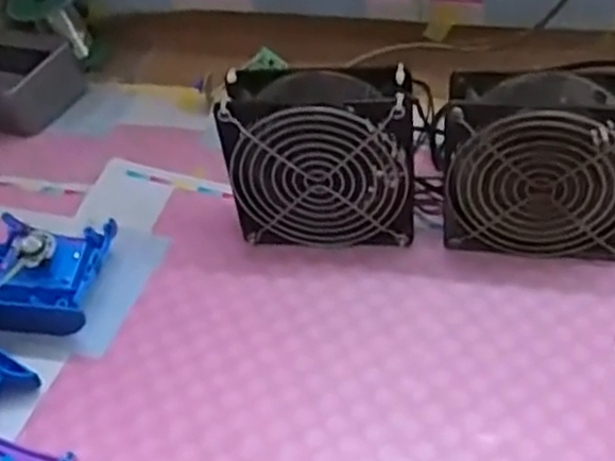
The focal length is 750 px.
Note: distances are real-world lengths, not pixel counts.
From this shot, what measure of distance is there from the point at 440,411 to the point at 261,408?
102 millimetres

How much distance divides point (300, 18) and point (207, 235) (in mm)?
256

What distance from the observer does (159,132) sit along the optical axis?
25.98 inches

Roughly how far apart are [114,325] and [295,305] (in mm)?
119

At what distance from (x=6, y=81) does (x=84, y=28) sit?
0.139 metres

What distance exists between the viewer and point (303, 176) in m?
0.481

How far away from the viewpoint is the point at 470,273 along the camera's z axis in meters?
0.487

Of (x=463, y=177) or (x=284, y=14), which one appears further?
(x=284, y=14)

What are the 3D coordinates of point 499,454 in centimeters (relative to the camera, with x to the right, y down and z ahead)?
(10.3, 12.0, 39.7)

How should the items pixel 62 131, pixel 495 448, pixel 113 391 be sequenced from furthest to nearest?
pixel 62 131
pixel 113 391
pixel 495 448

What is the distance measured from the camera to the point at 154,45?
69.8 centimetres

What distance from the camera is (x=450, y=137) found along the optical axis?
1.458 feet

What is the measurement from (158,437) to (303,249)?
0.162 m

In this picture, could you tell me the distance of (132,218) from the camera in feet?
1.823

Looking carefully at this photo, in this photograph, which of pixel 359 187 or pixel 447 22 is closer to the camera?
pixel 359 187

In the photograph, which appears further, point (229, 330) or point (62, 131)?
point (62, 131)

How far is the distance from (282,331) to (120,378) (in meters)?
0.101

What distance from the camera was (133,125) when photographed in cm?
66.5

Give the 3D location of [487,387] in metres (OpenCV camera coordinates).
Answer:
(0.103, 0.090, 0.425)

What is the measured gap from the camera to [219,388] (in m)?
0.441

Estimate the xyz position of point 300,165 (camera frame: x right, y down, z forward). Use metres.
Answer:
(-0.005, -0.041, 0.474)

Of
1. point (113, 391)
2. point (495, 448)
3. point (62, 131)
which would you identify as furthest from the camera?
point (62, 131)

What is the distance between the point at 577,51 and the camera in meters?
0.625
